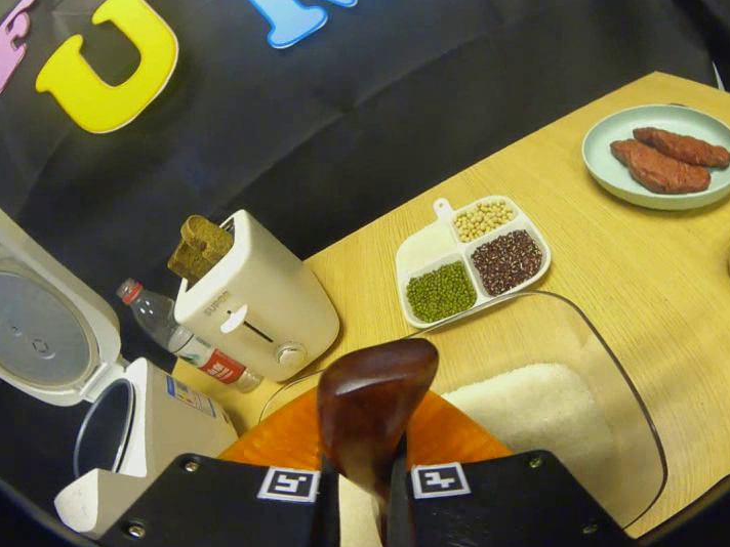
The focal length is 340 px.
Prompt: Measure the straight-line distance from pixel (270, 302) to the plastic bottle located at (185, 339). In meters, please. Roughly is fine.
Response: 0.12 meters

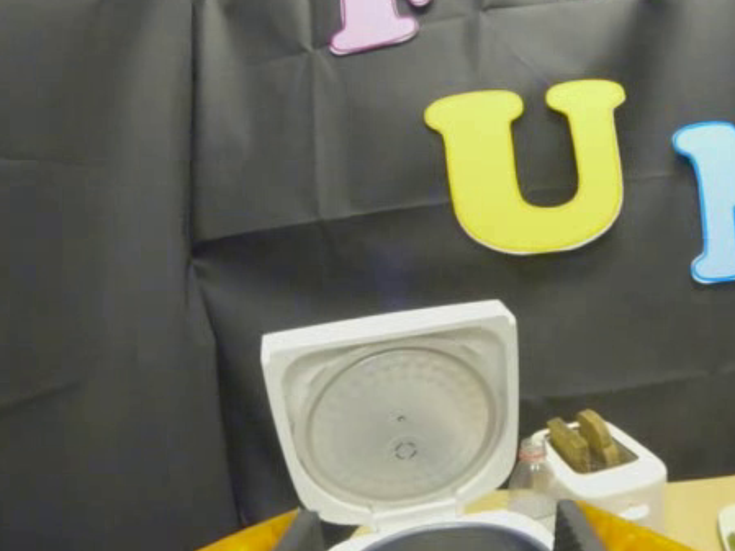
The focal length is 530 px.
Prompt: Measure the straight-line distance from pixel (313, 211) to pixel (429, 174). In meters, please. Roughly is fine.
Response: 0.23 meters

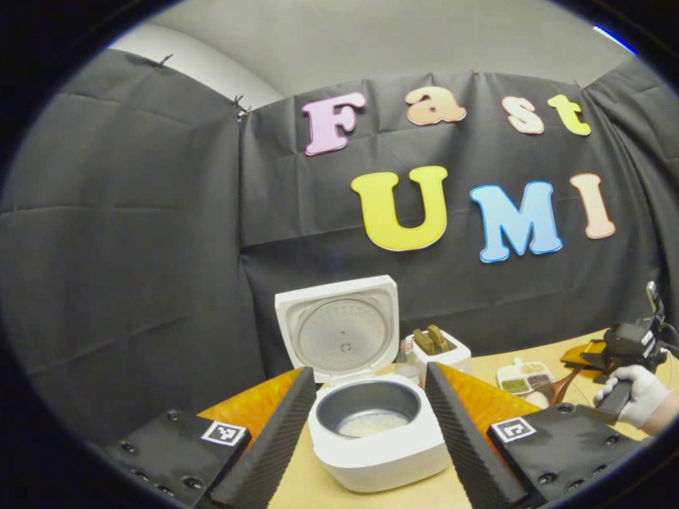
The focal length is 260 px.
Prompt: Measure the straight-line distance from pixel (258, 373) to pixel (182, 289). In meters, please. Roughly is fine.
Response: 0.52 meters

